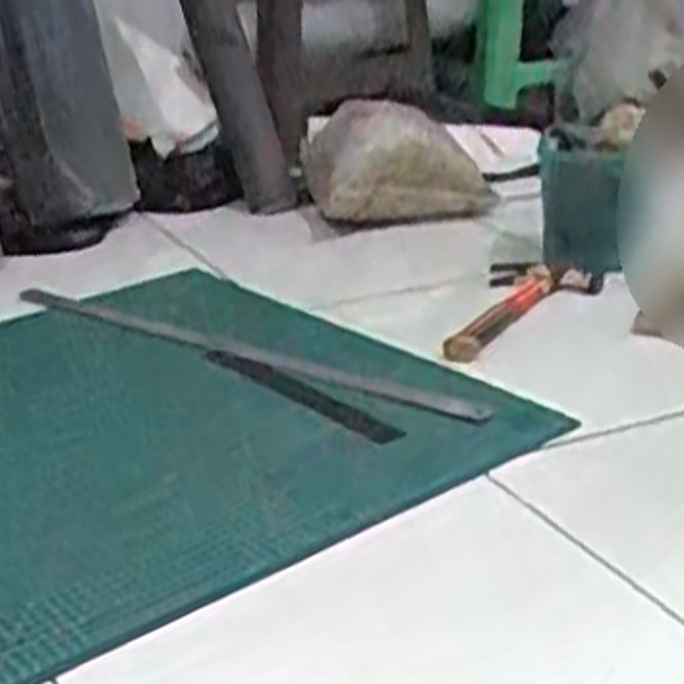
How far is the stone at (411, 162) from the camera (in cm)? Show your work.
Opposite edges: (302, 172), (482, 172)
Physical size ~ 24.4 cm
Apparent size = 482 - 302 = 180 px
Focal length ~ 1140 px
Depth = focal length * physical size / apparent size = 1140 * 24.4 / 180 = 154.5 cm
